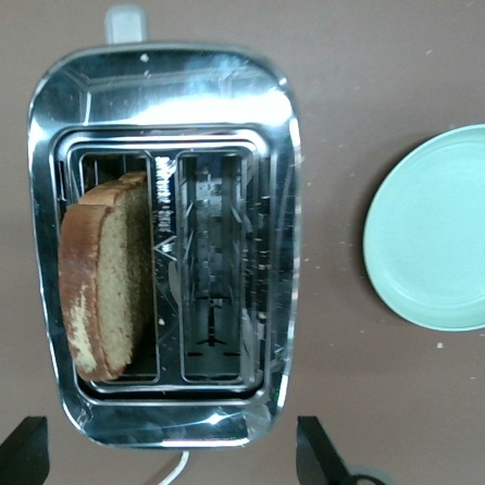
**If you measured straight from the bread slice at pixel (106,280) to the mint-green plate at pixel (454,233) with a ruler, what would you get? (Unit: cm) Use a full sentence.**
The Euclidean distance from the bread slice at pixel (106,280) to the mint-green plate at pixel (454,233) measures 35.9cm.

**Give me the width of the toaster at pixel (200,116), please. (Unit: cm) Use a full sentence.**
The toaster at pixel (200,116) is roughly 14.9cm across.

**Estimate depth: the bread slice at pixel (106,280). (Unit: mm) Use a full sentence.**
Seen from the camera, the bread slice at pixel (106,280) lies at a depth of 213mm.

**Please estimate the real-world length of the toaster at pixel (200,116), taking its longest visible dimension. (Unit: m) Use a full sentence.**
Taking its longest dimension, the toaster at pixel (200,116) measures about 0.239m.

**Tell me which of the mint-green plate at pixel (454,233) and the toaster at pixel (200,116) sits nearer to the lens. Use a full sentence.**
Of the mint-green plate at pixel (454,233) and the toaster at pixel (200,116), nearest the camera position is the toaster.

